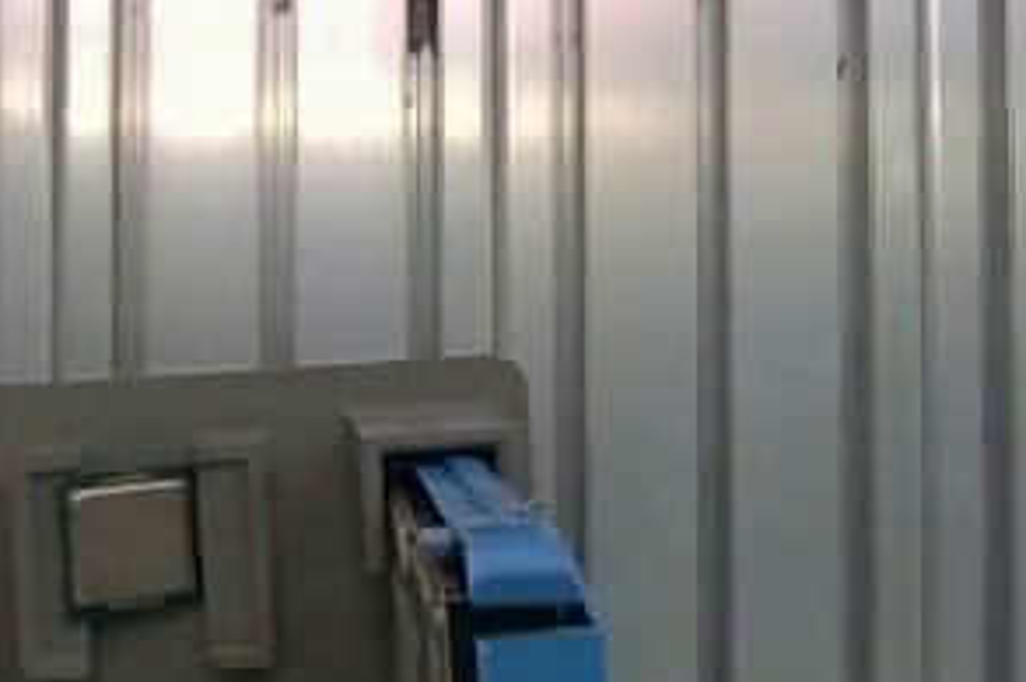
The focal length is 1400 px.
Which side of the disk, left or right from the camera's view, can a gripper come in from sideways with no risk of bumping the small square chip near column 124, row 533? Right.
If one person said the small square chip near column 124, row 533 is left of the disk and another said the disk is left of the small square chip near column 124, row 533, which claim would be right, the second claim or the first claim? The first claim.
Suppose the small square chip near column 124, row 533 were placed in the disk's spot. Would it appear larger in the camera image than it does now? Yes.
